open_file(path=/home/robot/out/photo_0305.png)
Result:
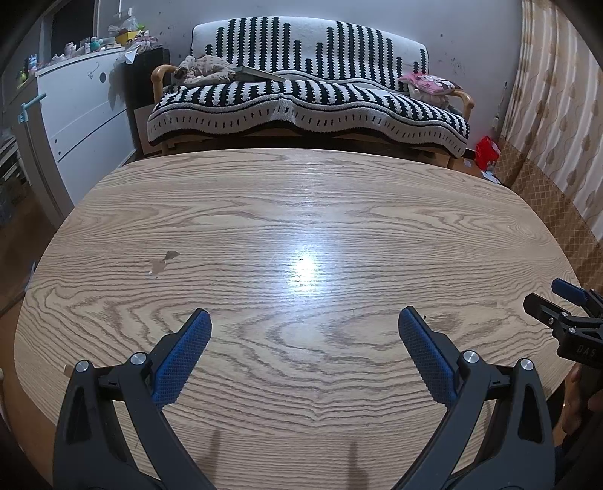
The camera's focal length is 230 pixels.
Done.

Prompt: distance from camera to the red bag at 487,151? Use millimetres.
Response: About 1625 mm

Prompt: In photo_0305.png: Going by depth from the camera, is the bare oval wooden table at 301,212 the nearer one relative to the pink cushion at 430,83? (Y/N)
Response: Y

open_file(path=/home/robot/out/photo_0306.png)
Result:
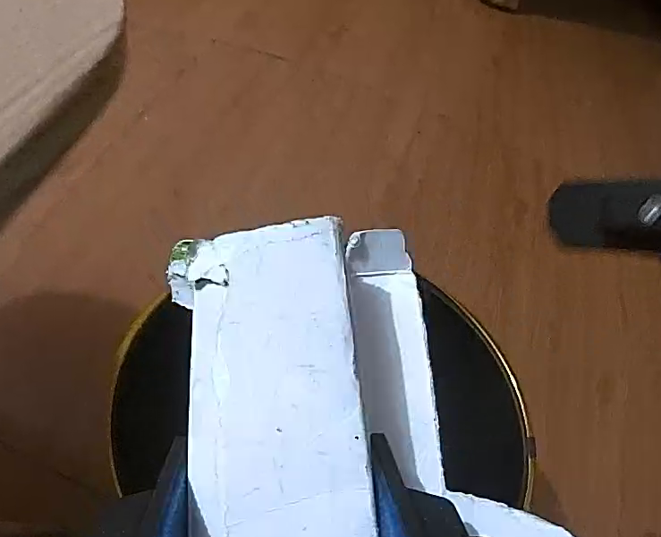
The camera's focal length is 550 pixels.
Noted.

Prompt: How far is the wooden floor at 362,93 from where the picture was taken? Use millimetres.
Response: About 943 mm

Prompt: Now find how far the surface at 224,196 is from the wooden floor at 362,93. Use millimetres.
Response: About 369 mm

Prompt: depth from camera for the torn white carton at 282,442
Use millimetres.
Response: About 100 mm

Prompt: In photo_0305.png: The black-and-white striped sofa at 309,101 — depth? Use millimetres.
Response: About 826 mm

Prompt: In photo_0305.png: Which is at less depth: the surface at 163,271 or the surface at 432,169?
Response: The surface at 163,271

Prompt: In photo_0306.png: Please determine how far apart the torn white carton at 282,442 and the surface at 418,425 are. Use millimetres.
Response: About 31 mm

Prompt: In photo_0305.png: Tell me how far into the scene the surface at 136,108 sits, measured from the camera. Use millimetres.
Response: About 1064 mm

